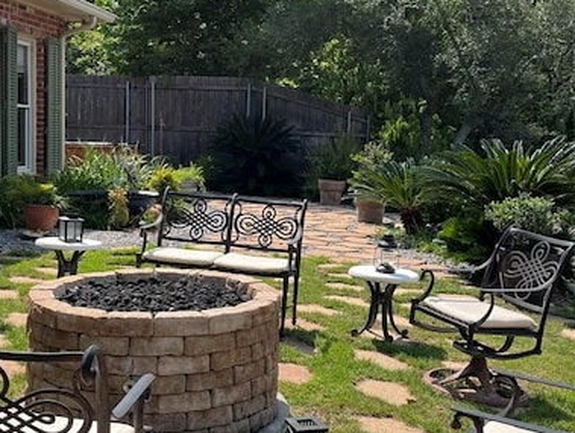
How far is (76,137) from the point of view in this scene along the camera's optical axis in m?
15.4

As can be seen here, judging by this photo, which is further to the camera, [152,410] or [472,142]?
[472,142]

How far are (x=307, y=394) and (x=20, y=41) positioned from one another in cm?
709

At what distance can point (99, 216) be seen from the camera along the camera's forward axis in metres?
8.95

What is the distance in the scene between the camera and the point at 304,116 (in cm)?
1530

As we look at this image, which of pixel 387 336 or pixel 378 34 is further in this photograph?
pixel 378 34

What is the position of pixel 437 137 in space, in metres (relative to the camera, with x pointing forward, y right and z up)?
(14.43, 2.79, 1.48)

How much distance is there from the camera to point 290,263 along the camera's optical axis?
5.09 metres

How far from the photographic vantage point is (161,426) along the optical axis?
3.08 m

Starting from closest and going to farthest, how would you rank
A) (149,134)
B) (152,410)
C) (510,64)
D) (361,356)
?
(152,410) < (361,356) < (510,64) < (149,134)

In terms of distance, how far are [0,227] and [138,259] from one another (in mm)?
3455

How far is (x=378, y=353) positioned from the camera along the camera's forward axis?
476cm

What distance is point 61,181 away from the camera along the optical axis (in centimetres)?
899

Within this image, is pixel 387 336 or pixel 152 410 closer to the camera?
pixel 152 410

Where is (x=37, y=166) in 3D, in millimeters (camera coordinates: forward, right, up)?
(9954, -3337, 667)

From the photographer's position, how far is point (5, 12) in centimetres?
878

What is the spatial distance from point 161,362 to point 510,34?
36.3ft

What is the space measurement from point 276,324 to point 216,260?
5.27ft

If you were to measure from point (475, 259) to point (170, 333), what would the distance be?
4734 mm

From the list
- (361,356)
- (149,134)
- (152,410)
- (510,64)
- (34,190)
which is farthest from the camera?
(149,134)

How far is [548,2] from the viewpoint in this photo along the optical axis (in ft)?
41.5

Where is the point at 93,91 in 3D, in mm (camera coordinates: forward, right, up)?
(15460, -4006, 2566)

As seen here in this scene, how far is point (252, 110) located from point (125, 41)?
4.24m
